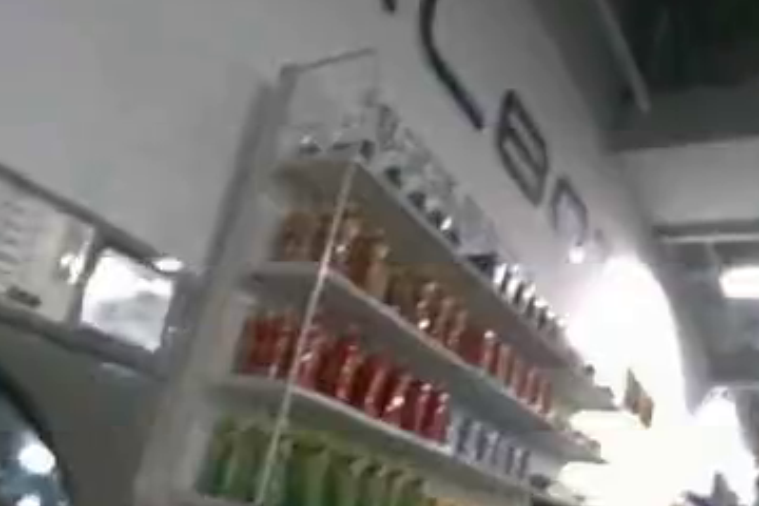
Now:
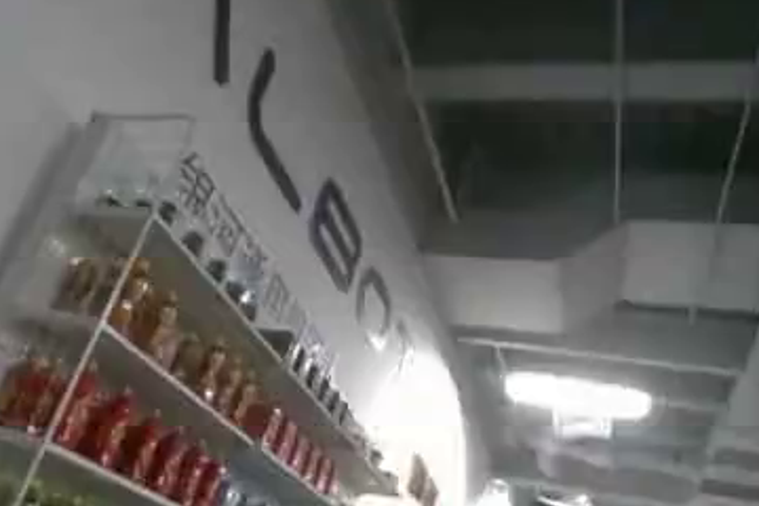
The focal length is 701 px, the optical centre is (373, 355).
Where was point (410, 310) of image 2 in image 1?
[607, 215]
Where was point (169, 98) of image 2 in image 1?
[346, 36]
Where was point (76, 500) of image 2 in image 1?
[322, 435]
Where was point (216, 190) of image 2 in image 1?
[400, 121]
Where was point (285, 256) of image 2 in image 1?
[474, 177]
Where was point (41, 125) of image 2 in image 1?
[238, 88]
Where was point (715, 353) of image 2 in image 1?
out of view
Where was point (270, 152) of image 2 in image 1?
[447, 72]
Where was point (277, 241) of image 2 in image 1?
[463, 163]
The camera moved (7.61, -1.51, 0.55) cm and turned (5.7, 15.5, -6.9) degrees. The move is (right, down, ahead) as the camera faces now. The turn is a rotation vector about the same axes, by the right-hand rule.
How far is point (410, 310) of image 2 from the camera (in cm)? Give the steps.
In image 1: (607, 215)
Lens distortion: small
Corrected for the turn = (607, 215) rotated by (-5.7, -15.5, 6.9) degrees = (418, 308)
Parallax in x = 418 − 410 = 8 px, too small to triangulate
Depth ≈ 523.3 cm
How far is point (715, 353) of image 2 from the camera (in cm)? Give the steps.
In image 1: out of view, so can't triangulate
Depth ≈ 583.9 cm
